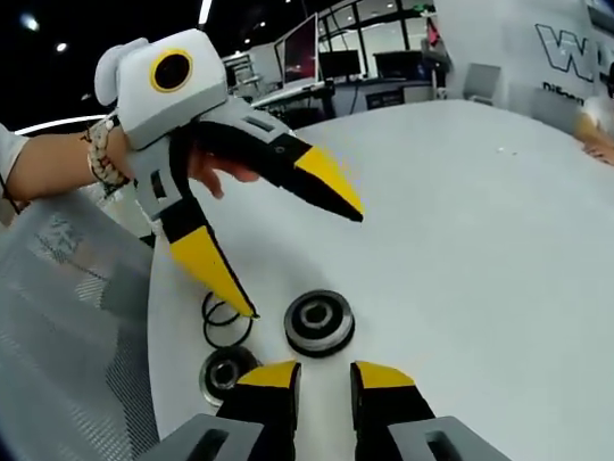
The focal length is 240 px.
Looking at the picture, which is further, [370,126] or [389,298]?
[370,126]

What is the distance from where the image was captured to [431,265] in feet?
0.548

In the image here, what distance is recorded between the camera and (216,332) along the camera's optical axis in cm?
16.2

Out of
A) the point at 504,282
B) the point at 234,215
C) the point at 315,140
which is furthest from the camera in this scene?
the point at 315,140

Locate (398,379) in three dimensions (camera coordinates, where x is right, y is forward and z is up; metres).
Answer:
(0.034, 0.074, -0.057)

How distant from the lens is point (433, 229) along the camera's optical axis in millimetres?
199

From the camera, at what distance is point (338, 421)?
9.7cm

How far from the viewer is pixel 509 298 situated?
0.398 feet

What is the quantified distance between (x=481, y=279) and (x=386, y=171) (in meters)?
0.205

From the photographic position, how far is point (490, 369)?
92mm

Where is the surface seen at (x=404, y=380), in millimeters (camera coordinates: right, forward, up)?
(36, 73, -57)

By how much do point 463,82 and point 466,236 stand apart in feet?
7.861

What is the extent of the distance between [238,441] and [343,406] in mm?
80

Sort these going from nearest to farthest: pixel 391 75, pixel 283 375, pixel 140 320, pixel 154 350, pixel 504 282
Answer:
pixel 283 375, pixel 504 282, pixel 154 350, pixel 140 320, pixel 391 75

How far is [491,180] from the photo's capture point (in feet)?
0.804

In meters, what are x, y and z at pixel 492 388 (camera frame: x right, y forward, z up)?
(0.103, 0.082, -0.088)

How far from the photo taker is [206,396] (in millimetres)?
106

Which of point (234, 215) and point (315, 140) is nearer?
point (234, 215)

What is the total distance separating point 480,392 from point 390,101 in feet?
7.612

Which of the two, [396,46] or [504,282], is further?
[396,46]

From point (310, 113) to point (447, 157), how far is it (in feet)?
7.992

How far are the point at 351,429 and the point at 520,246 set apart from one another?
0.664ft

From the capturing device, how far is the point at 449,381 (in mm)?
97
